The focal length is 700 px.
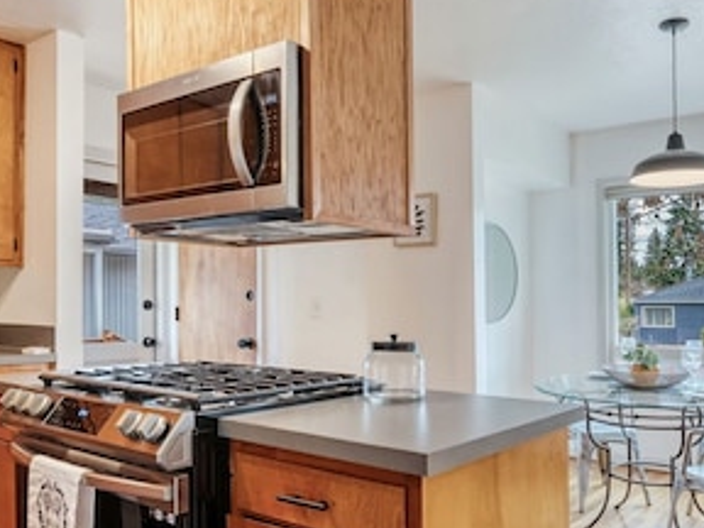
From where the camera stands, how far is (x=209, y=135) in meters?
1.97

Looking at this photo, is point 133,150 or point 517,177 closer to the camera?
point 133,150

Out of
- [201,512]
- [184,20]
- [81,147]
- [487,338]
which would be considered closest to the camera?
[201,512]

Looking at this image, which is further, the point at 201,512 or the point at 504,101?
the point at 504,101

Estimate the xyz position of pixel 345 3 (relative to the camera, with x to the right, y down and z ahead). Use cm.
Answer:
(0, -71, 191)

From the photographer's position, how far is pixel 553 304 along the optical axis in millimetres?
4955

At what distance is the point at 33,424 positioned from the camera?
80.9 inches

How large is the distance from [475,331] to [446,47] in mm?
1553

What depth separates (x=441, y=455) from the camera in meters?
1.24

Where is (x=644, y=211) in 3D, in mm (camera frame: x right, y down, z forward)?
(2080, -375, 4672)

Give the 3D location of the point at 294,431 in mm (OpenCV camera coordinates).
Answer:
(-104, 336, 1438)

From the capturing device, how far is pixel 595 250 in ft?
15.7

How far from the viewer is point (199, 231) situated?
2309 mm

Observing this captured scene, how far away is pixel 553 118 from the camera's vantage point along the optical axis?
180 inches

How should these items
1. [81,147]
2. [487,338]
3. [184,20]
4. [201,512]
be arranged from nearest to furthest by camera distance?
[201,512]
[184,20]
[81,147]
[487,338]

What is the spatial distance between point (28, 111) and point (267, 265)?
1707 millimetres

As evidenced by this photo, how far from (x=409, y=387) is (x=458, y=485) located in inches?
24.1

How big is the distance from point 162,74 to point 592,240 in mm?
3492

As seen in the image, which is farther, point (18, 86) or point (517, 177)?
point (517, 177)

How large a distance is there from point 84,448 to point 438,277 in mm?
2558

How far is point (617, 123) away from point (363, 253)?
1.99 meters

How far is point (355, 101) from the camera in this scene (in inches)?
76.3

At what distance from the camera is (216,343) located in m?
4.92
